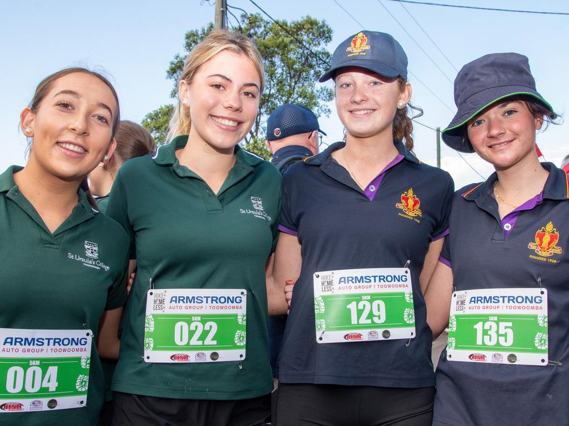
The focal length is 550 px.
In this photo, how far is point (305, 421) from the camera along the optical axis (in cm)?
251

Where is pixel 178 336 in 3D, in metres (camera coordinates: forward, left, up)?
(2.48, 0.47, -0.56)

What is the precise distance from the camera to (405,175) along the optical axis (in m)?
2.80

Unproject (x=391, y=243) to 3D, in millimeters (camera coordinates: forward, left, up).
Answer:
(2590, -502, -145)

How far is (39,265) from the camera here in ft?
7.43

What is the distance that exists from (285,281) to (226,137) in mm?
813

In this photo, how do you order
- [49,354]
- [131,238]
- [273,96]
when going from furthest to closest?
[273,96], [131,238], [49,354]

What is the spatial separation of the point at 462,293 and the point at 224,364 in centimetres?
115

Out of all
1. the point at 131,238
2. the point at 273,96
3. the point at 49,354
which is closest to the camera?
the point at 49,354

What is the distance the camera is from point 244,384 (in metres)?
2.52

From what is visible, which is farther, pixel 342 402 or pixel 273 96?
pixel 273 96

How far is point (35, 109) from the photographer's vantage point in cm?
255

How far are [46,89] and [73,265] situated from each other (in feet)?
2.75

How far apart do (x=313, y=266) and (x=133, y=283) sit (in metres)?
0.89

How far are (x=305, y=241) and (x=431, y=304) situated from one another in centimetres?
76

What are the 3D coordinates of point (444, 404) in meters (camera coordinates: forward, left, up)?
(2.51, -0.73, -0.87)

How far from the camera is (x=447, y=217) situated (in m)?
2.87

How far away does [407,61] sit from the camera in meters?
2.99

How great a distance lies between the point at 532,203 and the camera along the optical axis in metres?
2.58

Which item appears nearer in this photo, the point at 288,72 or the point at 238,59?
the point at 238,59

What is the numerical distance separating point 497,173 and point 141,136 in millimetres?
2731

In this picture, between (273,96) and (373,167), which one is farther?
(273,96)

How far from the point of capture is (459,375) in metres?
2.49
